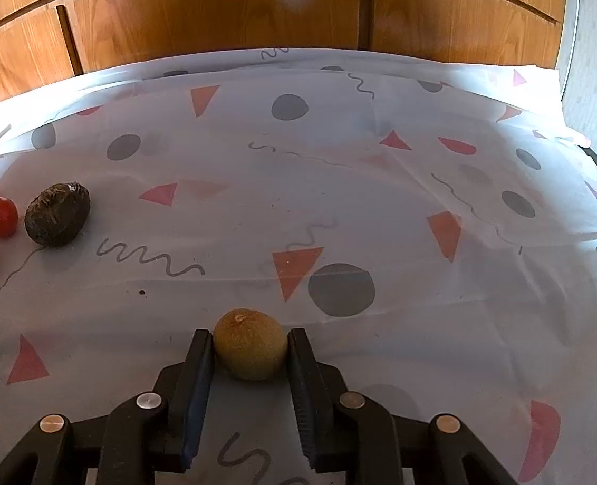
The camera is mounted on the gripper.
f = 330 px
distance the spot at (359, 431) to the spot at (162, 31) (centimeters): 43.9
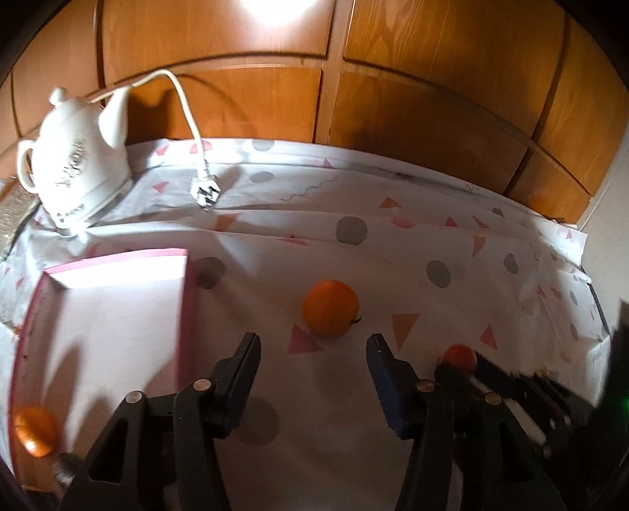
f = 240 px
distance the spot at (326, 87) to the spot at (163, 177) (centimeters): 25.8
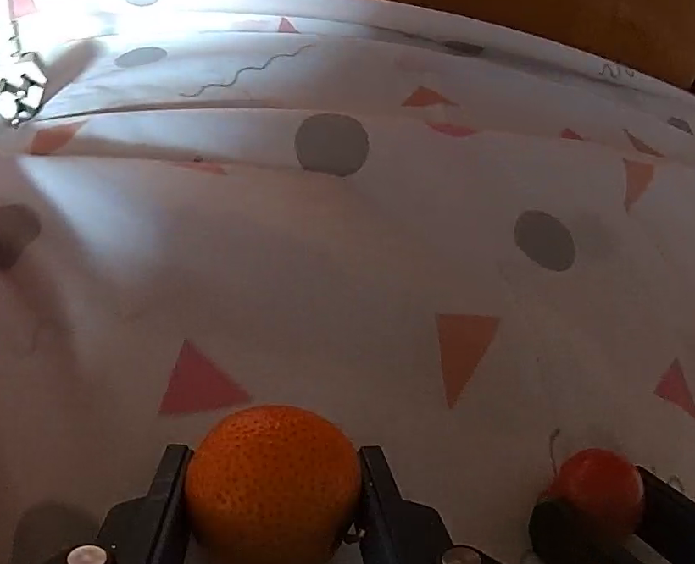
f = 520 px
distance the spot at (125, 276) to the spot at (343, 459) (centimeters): 9.8
